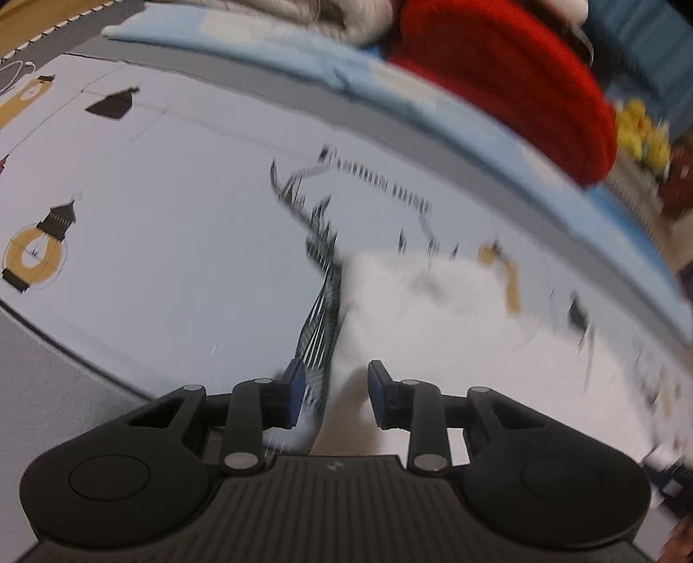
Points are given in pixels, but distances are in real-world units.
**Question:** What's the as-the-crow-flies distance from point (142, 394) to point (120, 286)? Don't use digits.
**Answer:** Three inches.

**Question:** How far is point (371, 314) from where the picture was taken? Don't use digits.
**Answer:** Eight inches.

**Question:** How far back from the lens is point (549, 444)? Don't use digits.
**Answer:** Two inches.

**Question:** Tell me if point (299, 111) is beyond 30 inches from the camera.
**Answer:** No.

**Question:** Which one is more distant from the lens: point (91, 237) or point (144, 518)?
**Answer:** Point (91, 237).

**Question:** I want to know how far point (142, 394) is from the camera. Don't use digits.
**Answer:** Six inches.

